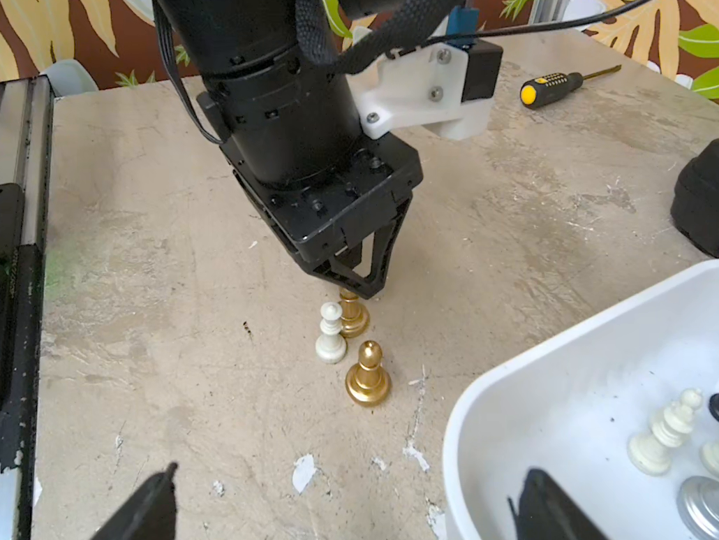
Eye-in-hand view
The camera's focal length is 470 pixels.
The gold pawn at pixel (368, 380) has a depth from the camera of 0.264 meters.
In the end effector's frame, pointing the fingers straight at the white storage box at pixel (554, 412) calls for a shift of 0.115 meters right and 0.114 meters down.
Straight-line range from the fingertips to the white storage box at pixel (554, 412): 0.207 meters.
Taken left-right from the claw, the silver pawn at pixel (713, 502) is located 0.171 meters right.
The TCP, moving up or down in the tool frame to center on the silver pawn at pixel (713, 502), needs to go 0.117 meters down.
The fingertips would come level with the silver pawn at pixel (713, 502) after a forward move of 0.082 meters.
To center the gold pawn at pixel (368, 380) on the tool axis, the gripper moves 0.012 meters right and 0.101 meters down.
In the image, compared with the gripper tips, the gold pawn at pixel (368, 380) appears higher.
